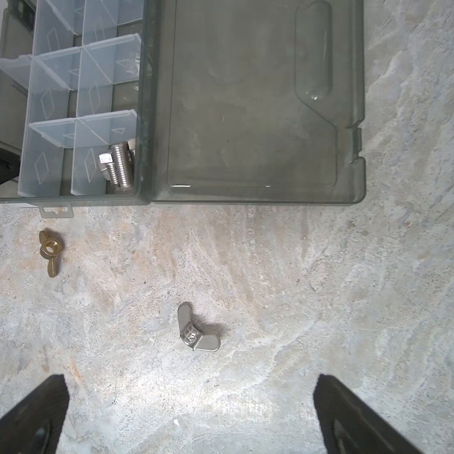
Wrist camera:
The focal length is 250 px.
Putting the silver hex bolts located at <119, 169> into the spot the silver wing nut located at <190, 336> currently occupies means moving it which way in the image, right or left?

right

Suppose someone nudged the silver hex bolts located at <119, 169> farther from the gripper. In the camera's view, would it shift right or left?

left

Turning the image 90 degrees clockwise, in which half would the organizer box located at <73, 199> land, top or bottom?

top

Would a gripper starting at the left edge of the image have more or less risk of hitting the organizer box located at <73, 199> than one at the right edge?

more

If the picture were mirrored top-to-bottom, would the silver wing nut located at <190, 336> then sit nearer the top edge than the silver hex bolts located at <119, 169>?

yes

